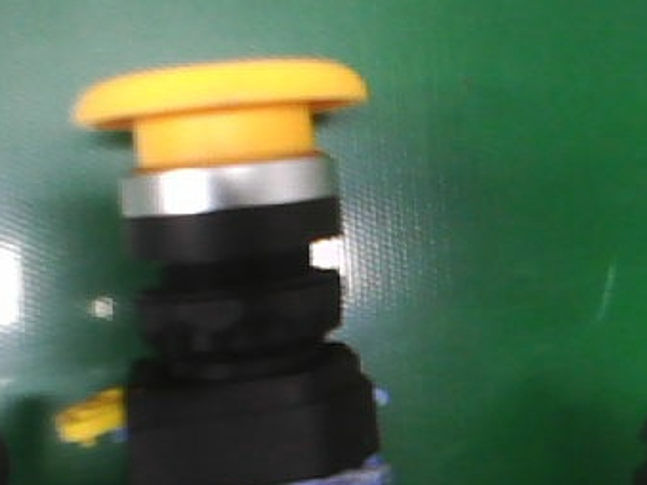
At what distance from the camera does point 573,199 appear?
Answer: 6.1 inches
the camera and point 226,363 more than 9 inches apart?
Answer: No
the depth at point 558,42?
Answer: 6.1 inches
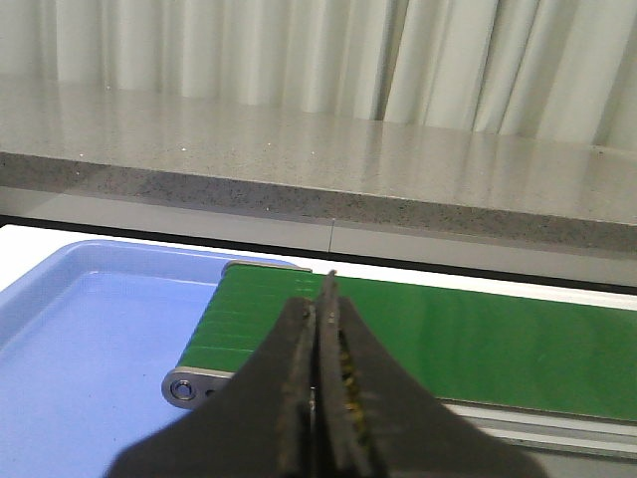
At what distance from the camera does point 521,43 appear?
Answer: 43.6 inches
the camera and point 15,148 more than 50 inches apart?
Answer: No
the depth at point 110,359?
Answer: 15.7 inches
